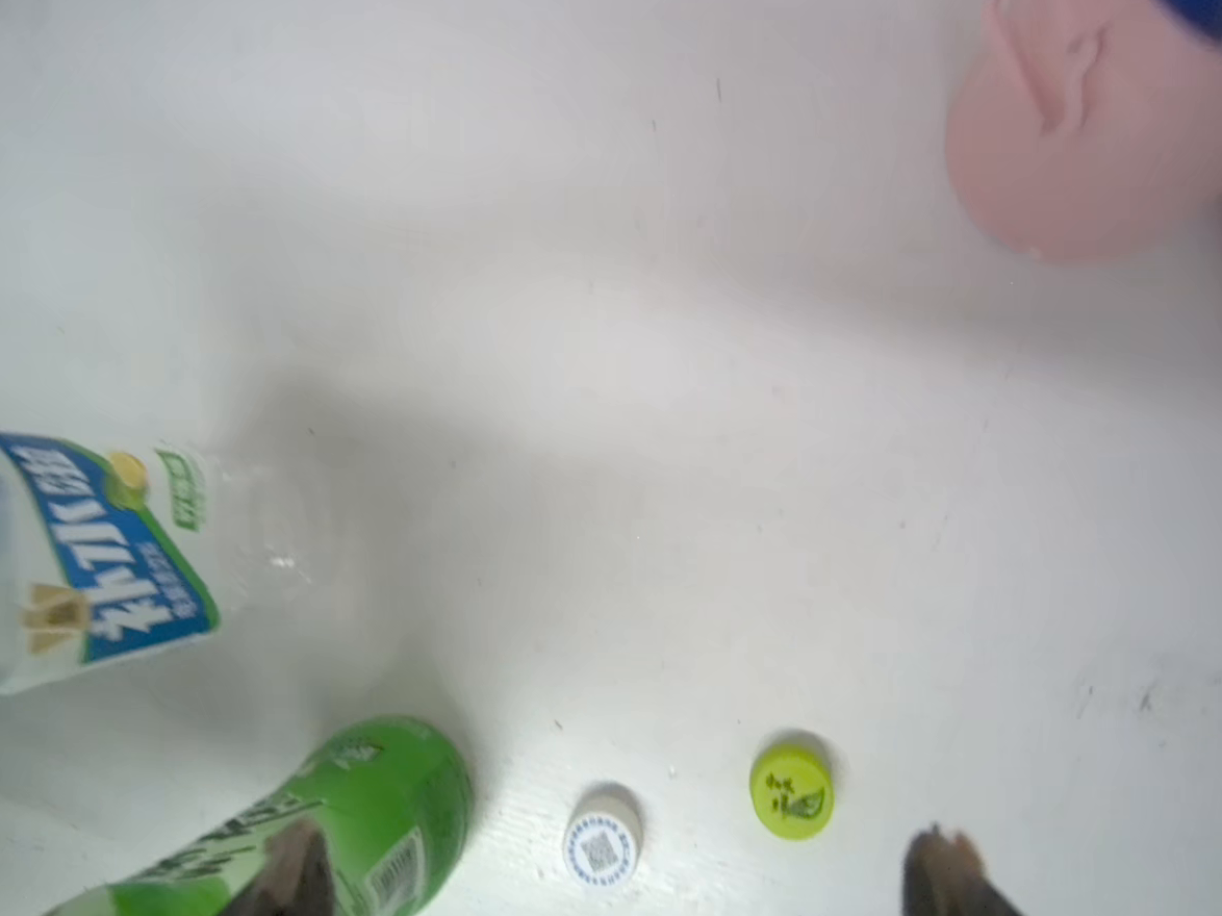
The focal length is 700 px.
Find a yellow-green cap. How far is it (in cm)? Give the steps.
Pixel: (792, 790)
Edge pixels: (750, 791), (833, 791)
Apparent size = 833 − 750 = 83 px
Actual size ≈ 3.0 cm
Distance = focal length × actual size ÷ apparent size = 700 × 3.0 ÷ 83 = 25.3 cm
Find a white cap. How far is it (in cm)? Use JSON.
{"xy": [604, 847], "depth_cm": 26.9}
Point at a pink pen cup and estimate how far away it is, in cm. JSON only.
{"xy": [1113, 102], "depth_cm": 18.6}
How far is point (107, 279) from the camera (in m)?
0.320
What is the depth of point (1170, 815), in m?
0.248
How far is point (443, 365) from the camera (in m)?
0.293
